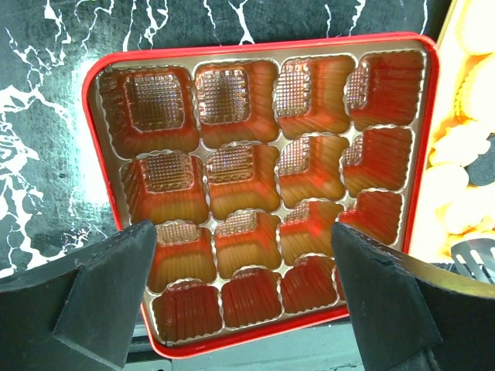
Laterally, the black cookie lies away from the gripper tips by 8in right.
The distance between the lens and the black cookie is 10in.
